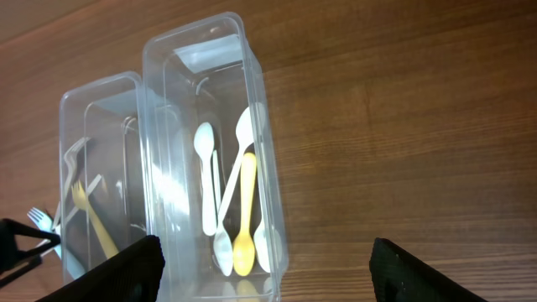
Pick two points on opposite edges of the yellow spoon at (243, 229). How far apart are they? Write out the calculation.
True size ~ 15.7 cm
Opposite edges: (243, 275), (245, 154)
Size in pixels = sqrt((245 - 243)**2 + (275 - 154)**2) = 121 px
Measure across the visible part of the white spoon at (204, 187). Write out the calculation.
True size ~ 15.7 cm
Opposite edges: (203, 122), (206, 234)
Size in pixels = sqrt((206 - 203)**2 + (234 - 122)**2) = 112 px
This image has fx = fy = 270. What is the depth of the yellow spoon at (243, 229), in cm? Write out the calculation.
Distance = focal length * true size / size in pixels = 270 * 15.7 / 121 = 35.0 cm
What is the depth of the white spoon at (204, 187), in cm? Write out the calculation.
Distance = focal length * true size / size in pixels = 270 * 15.7 / 112 = 37.8 cm
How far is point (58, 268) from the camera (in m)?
0.444
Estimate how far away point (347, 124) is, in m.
0.347
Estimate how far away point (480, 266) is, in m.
0.288
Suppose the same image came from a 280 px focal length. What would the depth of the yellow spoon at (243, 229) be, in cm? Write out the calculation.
Distance = focal length * true size / size in pixels = 280 * 15.7 / 121 = 36.3 cm
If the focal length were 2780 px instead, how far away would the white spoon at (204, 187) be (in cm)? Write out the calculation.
Distance = focal length * true size / size in pixels = 2780 * 15.7 / 112 = 389.7 cm
